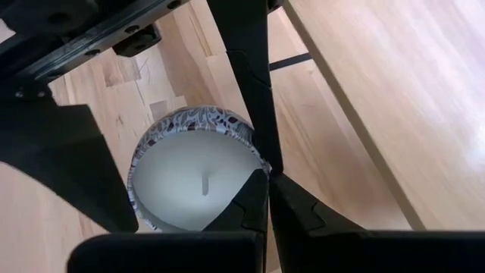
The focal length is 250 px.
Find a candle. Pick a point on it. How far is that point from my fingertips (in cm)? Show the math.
Where the fingertips would meet: at (271, 178), depth ~ 10.9 cm
Candle: at (194, 167), depth ~ 11.3 cm
Forward = object depth - fingertip depth = 11.3 - 10.9 = 0.4 cm
Right of the fingertips ~ -3.5 cm
Down from the fingertips ~ -0.4 cm
Total distance = sqrt(forward**2 + right**2 + down**2) = sqrt(0.4**2 + (-3.5)**2 + (-0.4)**2) = 3.5 cm
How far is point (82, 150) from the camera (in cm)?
11.7
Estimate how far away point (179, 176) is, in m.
0.114
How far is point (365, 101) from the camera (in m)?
0.169
